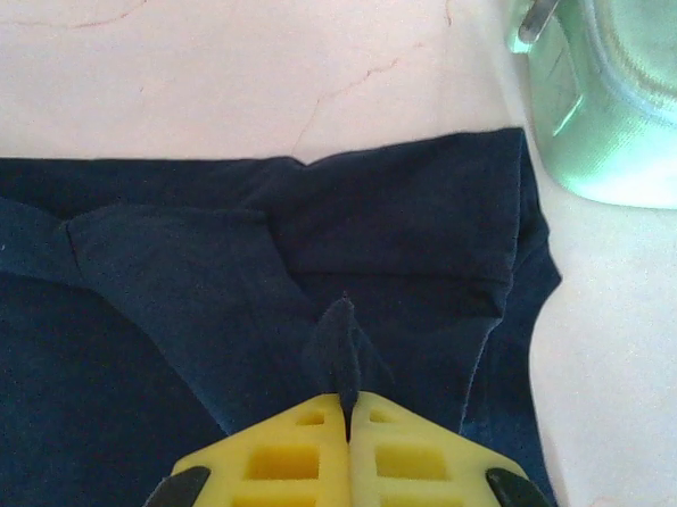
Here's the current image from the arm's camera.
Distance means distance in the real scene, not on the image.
Based on this photo, what's the distance between pixel (106, 33) and pixel (49, 59)?
Around 0.045 m.

Please verify whether the lens is less than 0.3 m from the mint-green case near (640, 100).
Yes.

Say the depth of pixel (574, 383).
Around 0.226 m.

For pixel (106, 33) and pixel (89, 294), whose distance to the camera is larger?
Pixel (106, 33).

What depth does the camera see pixel (49, 59) at?
Around 0.322 m.

What's the distance to pixel (660, 443) from the camera position?
Around 0.214 m.

Distance of pixel (435, 292) from the lens?
Around 0.237 m.

